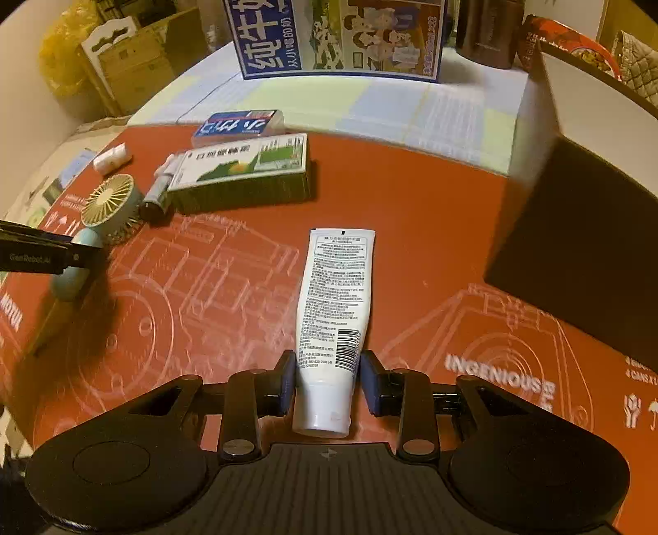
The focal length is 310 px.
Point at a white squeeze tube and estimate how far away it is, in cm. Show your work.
Location: (335, 308)
Endpoints: (296, 329), (365, 335)
Size in pixels = √((365 - 296)² + (335 - 329)²) = 69 px
Real size ≈ 3.4 cm
Depth = focal length × real size / size in pixels = 310 × 3.4 / 69 = 15.3 cm
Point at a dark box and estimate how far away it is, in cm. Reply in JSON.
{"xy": [575, 263], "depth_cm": 12.7}
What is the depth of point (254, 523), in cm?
3.7
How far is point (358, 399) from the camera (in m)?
0.145
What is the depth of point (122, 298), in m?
0.204
